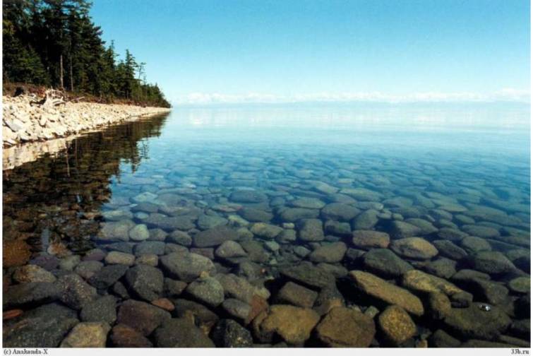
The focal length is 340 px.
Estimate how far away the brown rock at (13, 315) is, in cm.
424.6
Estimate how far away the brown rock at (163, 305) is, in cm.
467.2
